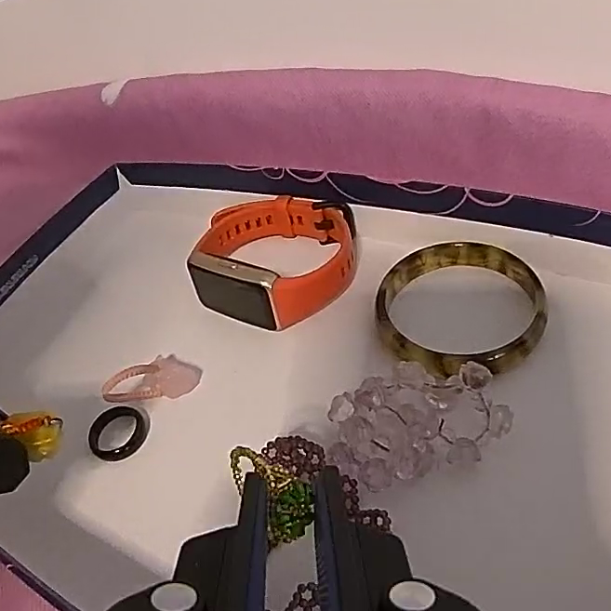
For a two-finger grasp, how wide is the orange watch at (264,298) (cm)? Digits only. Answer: 6.4
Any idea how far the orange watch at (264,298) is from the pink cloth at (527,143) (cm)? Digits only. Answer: 14.5
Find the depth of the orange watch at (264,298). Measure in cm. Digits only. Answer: 20.4
